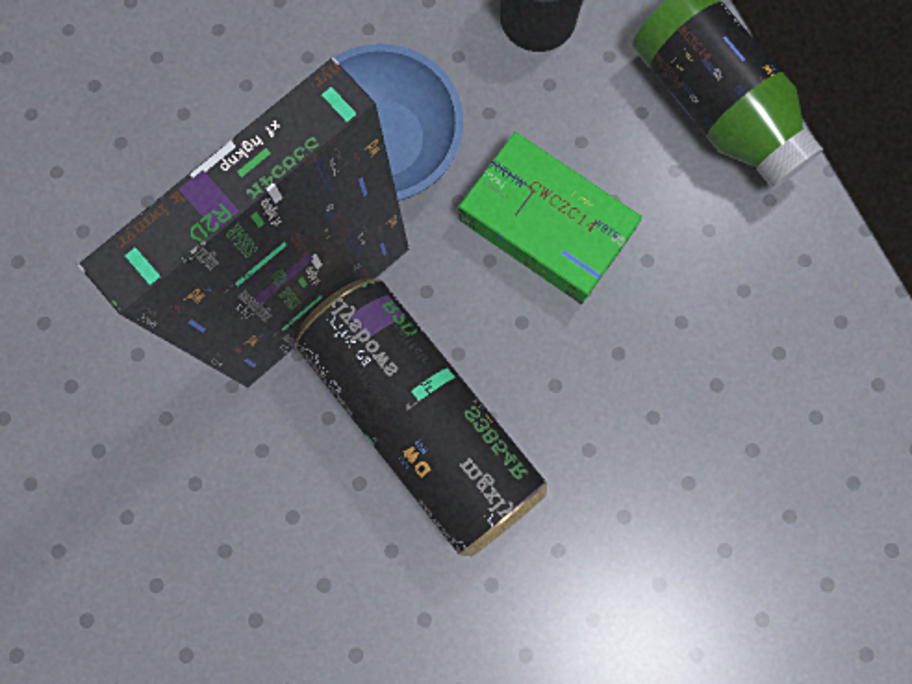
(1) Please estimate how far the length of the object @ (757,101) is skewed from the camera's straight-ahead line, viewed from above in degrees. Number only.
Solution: 31
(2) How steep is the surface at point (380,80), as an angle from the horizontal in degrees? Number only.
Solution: 41
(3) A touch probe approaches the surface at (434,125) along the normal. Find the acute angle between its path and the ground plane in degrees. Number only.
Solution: 51
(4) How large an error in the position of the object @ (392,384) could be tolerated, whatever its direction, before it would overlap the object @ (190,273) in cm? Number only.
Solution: 0.4
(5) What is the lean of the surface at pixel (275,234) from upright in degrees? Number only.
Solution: 0
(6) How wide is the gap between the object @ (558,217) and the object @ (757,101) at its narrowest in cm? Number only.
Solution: 5.5
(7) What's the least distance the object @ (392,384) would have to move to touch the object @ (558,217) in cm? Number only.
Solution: 5.5
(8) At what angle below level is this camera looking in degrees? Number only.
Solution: 79
